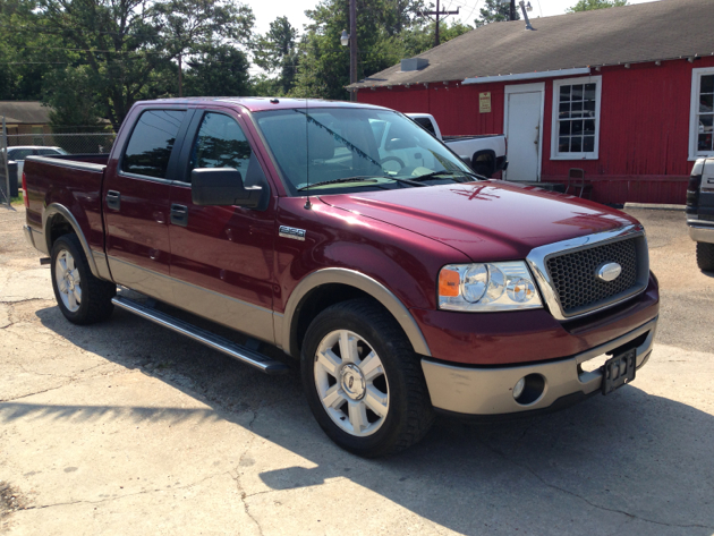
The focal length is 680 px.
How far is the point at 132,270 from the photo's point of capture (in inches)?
203

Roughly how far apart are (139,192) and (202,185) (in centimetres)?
144

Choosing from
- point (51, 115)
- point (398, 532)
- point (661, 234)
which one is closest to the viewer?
point (398, 532)

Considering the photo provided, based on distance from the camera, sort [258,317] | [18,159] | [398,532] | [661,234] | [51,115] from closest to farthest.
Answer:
[398,532]
[258,317]
[661,234]
[18,159]
[51,115]

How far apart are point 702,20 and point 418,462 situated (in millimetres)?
15550

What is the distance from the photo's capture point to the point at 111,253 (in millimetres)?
5359

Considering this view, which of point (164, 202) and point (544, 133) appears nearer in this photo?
point (164, 202)

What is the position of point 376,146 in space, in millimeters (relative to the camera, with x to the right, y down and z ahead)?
(132, -806, 4523)

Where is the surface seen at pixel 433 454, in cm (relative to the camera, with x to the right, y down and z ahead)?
(41, 101, 367)

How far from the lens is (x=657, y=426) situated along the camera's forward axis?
156 inches

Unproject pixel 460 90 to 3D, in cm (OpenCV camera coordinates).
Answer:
(279, -479, 1829)

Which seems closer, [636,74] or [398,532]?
[398,532]

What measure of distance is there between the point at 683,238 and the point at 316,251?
8661 millimetres

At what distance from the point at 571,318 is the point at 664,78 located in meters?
13.0

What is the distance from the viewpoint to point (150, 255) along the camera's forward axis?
4.89 m

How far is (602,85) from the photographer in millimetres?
15269

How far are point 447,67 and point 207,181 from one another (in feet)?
55.1

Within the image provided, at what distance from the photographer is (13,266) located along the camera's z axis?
877 cm

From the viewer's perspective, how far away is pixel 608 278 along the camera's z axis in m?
3.50

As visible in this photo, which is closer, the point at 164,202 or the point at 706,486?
the point at 706,486

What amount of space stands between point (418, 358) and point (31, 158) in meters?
4.84

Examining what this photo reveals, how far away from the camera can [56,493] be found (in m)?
3.34

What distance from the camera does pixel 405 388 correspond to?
3258 millimetres
